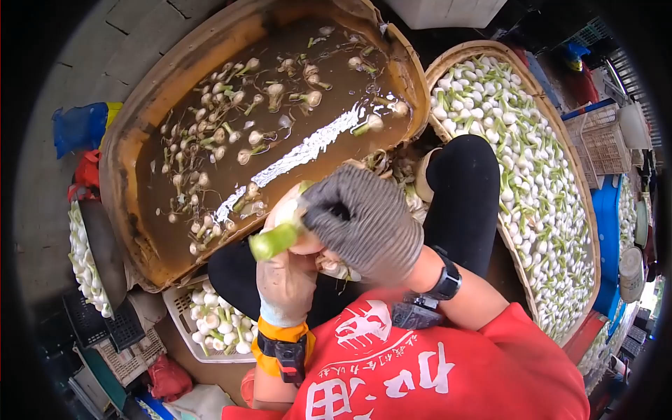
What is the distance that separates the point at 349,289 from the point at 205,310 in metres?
0.58

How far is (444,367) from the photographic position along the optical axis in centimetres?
16.3

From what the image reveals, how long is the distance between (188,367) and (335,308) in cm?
140.6

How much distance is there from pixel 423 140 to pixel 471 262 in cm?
65.7

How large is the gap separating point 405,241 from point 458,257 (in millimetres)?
228

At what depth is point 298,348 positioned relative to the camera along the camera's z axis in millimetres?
224

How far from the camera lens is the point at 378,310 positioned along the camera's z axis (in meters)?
0.30

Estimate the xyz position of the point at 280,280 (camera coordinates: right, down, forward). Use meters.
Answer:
(-0.065, 0.061, 0.216)

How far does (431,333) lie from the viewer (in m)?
0.22

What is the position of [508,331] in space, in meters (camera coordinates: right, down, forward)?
(0.205, 0.134, 0.181)

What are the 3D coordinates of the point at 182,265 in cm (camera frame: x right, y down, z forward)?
(-58.6, 15.7, 62.6)

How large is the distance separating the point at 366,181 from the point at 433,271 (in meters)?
0.12

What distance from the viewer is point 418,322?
0.706 ft

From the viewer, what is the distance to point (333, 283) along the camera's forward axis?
18.17 inches

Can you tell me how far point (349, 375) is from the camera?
20.1 centimetres

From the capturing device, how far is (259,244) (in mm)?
156

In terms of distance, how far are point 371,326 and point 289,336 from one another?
0.373ft

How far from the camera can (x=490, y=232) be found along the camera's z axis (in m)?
0.34
